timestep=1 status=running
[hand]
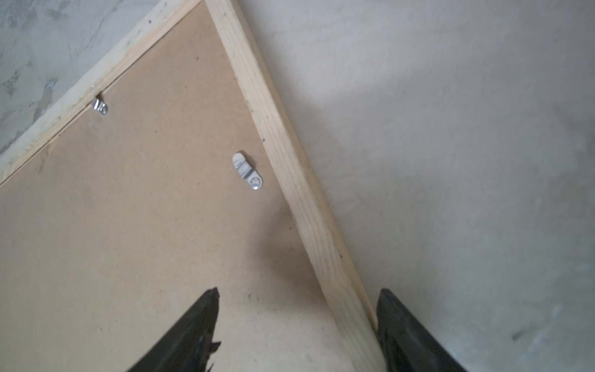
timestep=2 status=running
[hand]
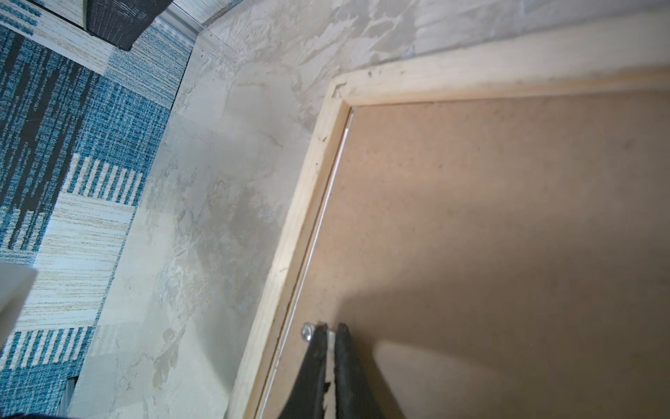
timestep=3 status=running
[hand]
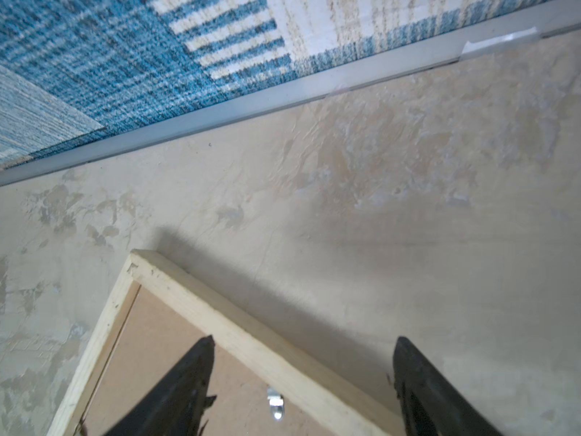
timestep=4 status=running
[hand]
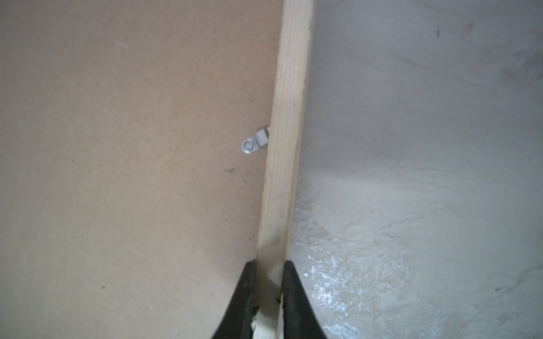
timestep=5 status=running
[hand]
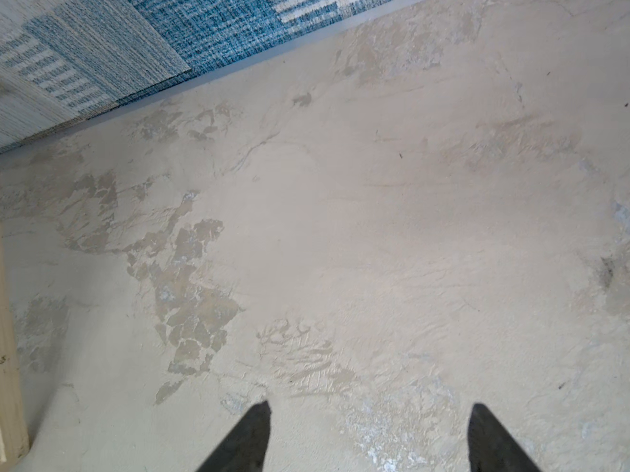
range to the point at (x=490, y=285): 23.1 centimetres
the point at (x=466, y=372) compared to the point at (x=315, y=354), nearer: the point at (x=466, y=372)
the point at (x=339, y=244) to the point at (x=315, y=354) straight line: 9.2 centimetres
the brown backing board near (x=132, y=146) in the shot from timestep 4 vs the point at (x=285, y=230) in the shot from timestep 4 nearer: the point at (x=285, y=230) in the shot from timestep 4
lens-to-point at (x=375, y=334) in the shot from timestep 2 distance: 9.5 centimetres
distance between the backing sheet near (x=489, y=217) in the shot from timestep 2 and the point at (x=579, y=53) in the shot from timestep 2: 5.2 centimetres
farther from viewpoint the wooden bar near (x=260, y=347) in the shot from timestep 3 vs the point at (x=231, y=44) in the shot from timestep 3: the point at (x=231, y=44) in the shot from timestep 3
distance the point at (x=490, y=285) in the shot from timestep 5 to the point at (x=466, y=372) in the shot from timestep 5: 6.4 centimetres
